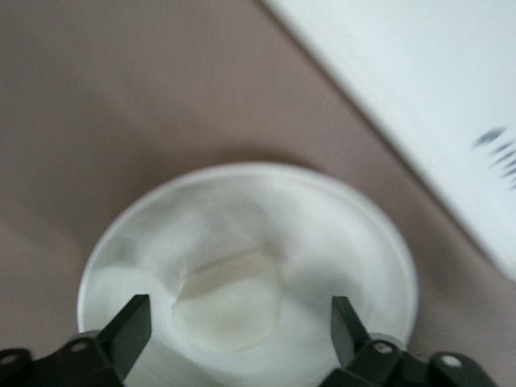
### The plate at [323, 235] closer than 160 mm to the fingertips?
yes

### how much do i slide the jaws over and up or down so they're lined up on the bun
7 mm left / 2 mm up

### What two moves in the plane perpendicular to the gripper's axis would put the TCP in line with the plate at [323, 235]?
47 mm right / 39 mm up

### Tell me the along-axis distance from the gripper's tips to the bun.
12 mm

